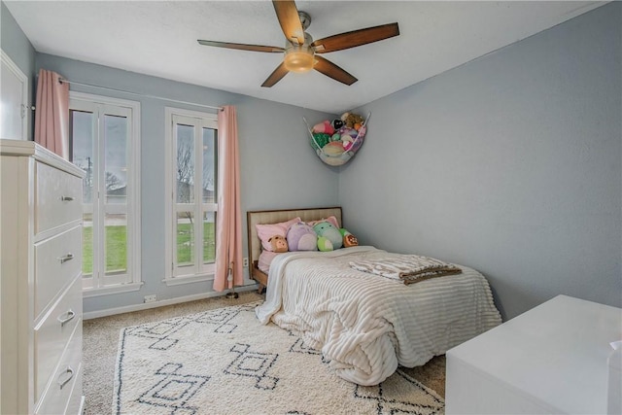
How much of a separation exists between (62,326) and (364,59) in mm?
2764

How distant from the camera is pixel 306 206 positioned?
398 cm

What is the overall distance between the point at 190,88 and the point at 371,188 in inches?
98.5

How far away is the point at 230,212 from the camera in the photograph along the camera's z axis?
3242 millimetres

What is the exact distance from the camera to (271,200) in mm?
3703

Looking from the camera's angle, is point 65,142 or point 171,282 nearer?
point 65,142

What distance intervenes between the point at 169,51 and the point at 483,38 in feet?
8.68

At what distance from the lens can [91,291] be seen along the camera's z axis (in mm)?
2670

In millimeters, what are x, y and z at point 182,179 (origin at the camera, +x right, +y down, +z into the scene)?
(-1489, -326, 3152)

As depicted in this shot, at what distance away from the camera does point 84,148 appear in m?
2.68

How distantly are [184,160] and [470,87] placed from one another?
3.08m

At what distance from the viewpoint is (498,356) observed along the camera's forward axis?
901mm

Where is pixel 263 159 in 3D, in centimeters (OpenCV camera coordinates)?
(-63, -63, 362)

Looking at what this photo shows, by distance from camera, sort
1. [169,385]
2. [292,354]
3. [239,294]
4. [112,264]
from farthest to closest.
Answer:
[239,294] > [112,264] > [292,354] > [169,385]

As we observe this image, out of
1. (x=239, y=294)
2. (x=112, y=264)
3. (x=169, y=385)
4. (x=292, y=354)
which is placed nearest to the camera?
(x=169, y=385)

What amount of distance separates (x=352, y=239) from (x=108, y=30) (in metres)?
3.12

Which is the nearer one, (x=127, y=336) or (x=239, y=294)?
(x=127, y=336)

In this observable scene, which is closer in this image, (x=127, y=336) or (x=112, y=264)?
(x=127, y=336)

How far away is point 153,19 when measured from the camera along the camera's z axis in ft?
6.55

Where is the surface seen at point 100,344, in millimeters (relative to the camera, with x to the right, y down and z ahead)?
(-1708, 1113, 2213)

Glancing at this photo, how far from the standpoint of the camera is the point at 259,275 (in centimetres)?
334

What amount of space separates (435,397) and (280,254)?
1916mm

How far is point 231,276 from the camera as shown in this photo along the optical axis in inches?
128
